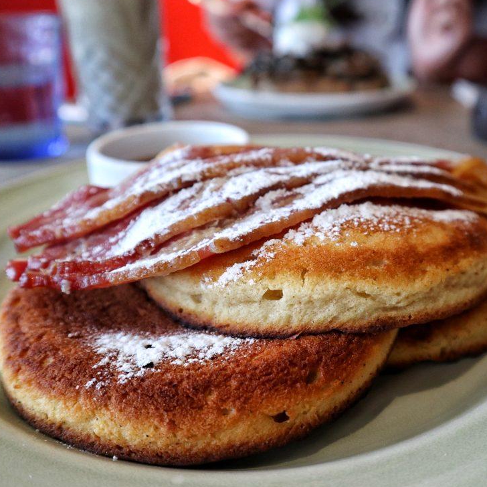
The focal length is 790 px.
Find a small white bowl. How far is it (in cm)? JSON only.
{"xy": [149, 144], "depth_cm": 36.9}
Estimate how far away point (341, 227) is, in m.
0.23
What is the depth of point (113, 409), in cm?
20.2
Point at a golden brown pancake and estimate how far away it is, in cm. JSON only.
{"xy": [168, 378], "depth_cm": 20.7}
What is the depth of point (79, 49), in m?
0.48
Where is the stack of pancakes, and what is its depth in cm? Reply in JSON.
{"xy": [251, 308], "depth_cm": 22.2}
